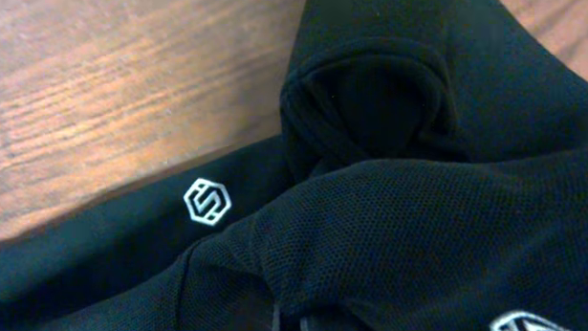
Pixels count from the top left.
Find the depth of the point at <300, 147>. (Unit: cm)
15.4 cm
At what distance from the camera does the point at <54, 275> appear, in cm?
15.4 cm
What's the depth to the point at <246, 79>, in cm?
17.1 cm
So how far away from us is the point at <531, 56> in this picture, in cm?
17.3 cm
